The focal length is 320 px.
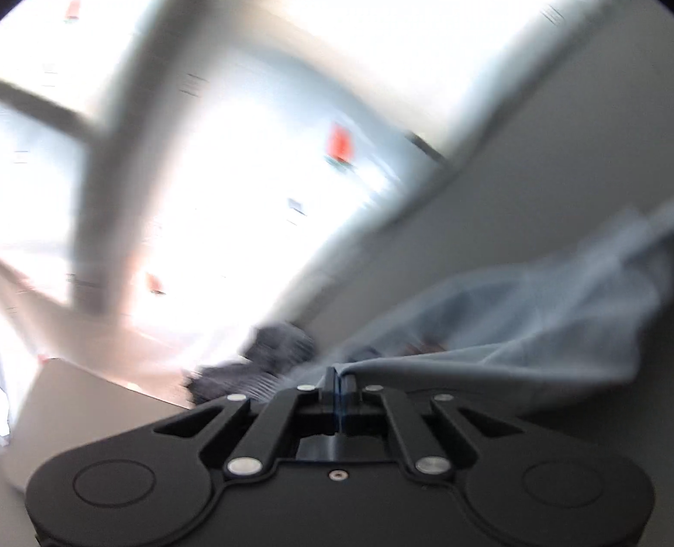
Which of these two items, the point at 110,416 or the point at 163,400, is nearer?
the point at 110,416

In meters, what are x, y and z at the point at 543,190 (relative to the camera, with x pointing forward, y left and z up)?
(0.303, -0.231, 0.097)

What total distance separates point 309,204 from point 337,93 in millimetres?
196

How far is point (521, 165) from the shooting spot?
34.8 cm

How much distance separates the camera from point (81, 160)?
437mm

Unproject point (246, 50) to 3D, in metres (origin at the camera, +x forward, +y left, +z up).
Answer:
(0.366, 0.128, 0.318)

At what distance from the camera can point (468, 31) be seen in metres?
0.36

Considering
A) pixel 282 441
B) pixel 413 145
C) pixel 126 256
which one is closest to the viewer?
pixel 282 441

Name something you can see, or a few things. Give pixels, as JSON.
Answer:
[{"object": "pale flat slab", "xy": [67, 409]}]

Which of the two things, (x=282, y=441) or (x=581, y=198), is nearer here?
(x=282, y=441)

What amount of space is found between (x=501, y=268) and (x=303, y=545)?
341 mm

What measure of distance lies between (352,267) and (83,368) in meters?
0.76

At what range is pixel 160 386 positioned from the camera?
74.5cm

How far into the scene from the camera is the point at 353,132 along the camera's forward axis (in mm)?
467

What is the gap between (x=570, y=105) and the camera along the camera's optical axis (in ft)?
0.98

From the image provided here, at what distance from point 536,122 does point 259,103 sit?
395 millimetres

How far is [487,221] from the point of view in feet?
1.21

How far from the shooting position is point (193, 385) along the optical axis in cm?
74.8
